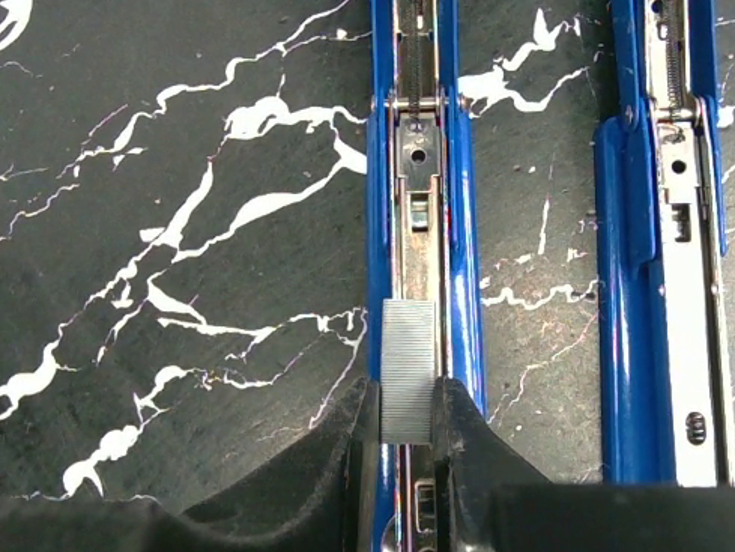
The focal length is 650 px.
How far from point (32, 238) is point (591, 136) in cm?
18.1

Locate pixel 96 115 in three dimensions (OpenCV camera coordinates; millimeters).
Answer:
(-86, -51, 222)

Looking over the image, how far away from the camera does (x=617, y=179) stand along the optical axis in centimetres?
19.0

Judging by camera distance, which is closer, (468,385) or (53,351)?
(468,385)

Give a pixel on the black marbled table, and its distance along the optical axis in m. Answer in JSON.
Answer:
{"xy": [27, 173], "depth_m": 0.223}

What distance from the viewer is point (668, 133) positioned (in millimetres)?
174

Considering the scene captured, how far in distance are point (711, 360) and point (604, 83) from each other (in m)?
0.093

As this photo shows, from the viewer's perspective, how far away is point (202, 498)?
0.205 m

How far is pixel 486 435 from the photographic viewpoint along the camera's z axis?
10.2 cm

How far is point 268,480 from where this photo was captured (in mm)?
87

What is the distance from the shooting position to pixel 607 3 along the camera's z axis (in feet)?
0.672

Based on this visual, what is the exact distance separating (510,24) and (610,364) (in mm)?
112

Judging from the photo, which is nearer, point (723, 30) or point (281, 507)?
point (281, 507)

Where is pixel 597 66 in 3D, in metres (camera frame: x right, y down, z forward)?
(0.073, -0.066, 0.203)

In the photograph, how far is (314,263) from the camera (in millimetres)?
208

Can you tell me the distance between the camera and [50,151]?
223 millimetres

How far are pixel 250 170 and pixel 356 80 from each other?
4.4 centimetres

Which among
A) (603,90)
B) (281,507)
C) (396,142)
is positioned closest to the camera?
(281,507)
